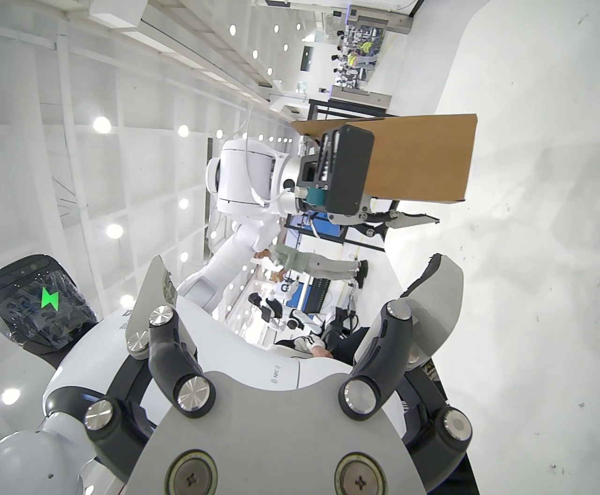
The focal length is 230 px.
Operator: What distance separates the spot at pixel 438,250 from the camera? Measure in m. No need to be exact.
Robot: 0.4m
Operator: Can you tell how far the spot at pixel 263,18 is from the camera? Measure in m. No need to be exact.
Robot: 4.1m
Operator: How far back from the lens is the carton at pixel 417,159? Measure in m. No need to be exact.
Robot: 0.2m
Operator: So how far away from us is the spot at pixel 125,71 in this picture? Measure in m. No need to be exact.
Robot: 2.8m
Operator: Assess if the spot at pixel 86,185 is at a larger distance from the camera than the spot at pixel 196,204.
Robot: nope
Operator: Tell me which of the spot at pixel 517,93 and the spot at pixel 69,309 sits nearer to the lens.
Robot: the spot at pixel 517,93
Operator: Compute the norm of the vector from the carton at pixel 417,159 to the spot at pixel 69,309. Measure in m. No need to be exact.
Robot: 0.7m
